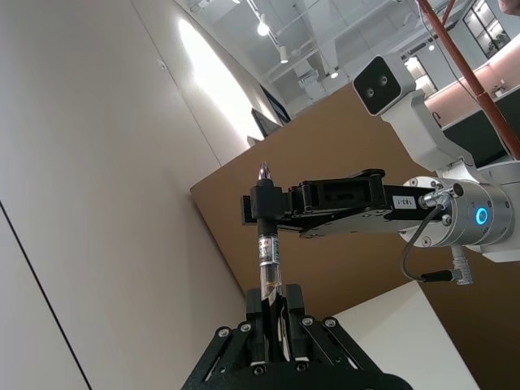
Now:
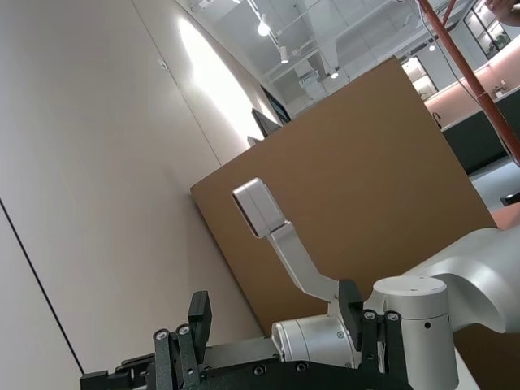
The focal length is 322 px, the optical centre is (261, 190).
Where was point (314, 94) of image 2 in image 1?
[314, 94]
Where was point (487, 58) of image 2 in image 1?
[487, 57]
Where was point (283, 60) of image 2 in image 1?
[282, 60]
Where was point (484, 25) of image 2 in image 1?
[484, 24]
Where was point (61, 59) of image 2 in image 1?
[60, 60]
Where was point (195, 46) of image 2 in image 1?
[194, 46]
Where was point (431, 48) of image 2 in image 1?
[431, 47]
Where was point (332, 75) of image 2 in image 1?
[332, 75]
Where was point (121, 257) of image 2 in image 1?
[121, 258]
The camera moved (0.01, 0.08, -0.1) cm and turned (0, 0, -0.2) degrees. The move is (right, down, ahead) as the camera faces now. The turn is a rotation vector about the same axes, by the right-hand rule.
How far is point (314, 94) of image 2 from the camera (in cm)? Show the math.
In image 1: (314, 94)
Lens distortion: small
With the camera's turn undone = (314, 94) rotated by (0, 0, 0.2) degrees = (314, 94)
Disparity in x = 314 - 314 = 0 px, too small to triangulate
Depth by eye ≈ 532.7 cm
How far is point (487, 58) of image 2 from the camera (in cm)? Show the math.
In image 1: (487, 57)
Lens distortion: small
With the camera's turn undone = (487, 57) rotated by (0, 0, 0.2) degrees = (487, 58)
Disparity in x = 487 - 487 = 0 px, too small to triangulate
Depth by eye ≈ 496.4 cm
